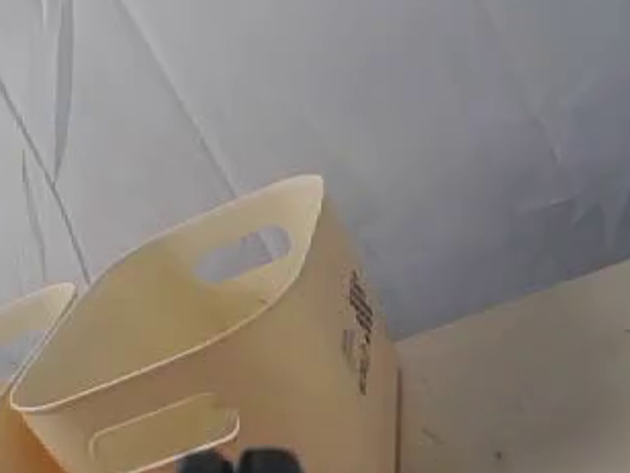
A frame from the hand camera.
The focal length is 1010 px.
Prompt: Please tell me the depth of point [148, 179] as seen from the camera. Report lengths in inches.
Response: 33.9

Prompt: Am I right that point [381, 453] is closer to the camera than point [13, 336], or not? Return a boolean.
Response: True

Prompt: Can you estimate how far point [381, 453] is from point [13, 336] (inches)?
Response: 13.0

Prompt: Kindly provide the distance between point [232, 113] and point [170, 279]. Report lengths in inches.
Response: 6.7

Prompt: Please tell me the depth of point [320, 5] as seen from the camera. Report lengths in inches.
Response: 30.4

Prompt: What depth would a depth sensor at the camera report for point [232, 113] (inches)?
Response: 32.4

